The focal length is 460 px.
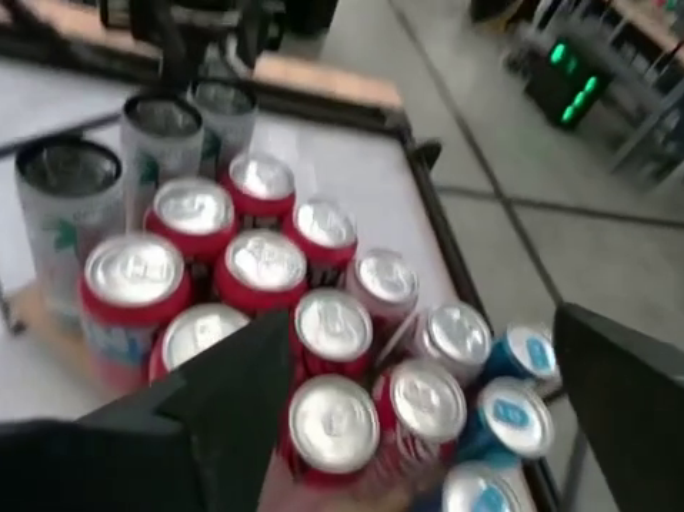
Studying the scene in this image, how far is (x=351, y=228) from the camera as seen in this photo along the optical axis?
1.276 ft

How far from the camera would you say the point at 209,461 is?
68mm

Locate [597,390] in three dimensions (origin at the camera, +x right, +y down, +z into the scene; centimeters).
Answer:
(4.8, 2.5, 8.4)

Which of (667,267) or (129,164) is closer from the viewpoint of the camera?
(129,164)

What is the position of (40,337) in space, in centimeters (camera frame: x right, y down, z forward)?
(-26.1, 7.1, 42.1)

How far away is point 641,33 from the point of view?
126.98 inches

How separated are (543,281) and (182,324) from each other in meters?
1.986

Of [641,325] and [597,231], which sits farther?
[597,231]

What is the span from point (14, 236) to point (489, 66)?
148.57 inches

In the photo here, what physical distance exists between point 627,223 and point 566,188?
1.385 ft

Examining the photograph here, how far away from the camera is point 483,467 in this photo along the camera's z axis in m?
0.276

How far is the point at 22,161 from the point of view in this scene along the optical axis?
0.921 ft

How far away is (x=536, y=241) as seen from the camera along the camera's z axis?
2192 mm

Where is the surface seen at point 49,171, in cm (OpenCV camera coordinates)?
(-17.1, -4.9, 28.4)

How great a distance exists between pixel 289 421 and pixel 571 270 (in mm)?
2190

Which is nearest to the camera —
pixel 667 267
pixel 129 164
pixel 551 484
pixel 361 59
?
pixel 129 164

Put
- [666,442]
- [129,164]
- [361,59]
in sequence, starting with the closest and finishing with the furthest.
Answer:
1. [666,442]
2. [129,164]
3. [361,59]

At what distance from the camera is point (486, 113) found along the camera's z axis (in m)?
3.001

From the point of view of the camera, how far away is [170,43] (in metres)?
0.448

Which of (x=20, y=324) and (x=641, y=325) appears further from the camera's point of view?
(x=641, y=325)

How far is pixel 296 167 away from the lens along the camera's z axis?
2.251ft

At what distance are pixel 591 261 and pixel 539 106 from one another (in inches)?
67.15

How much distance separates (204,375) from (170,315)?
239 mm
